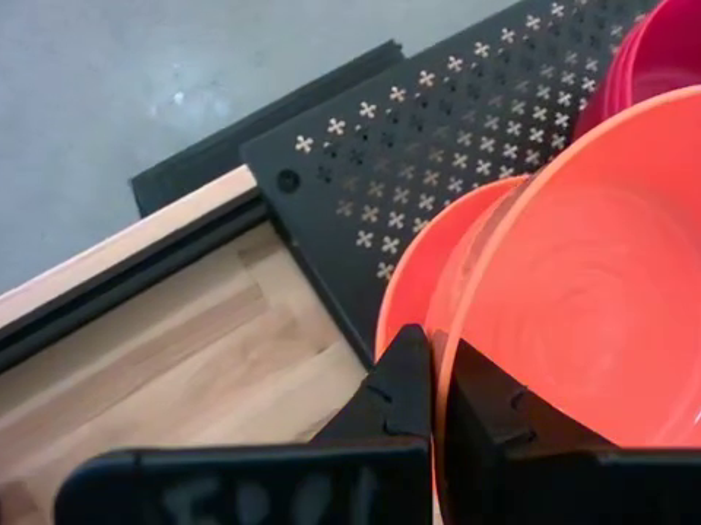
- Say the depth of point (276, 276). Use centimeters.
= 33
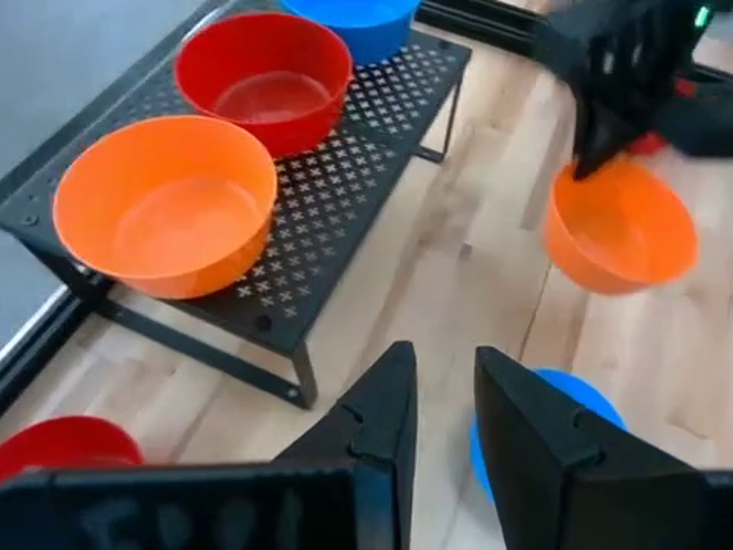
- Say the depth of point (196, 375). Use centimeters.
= 42
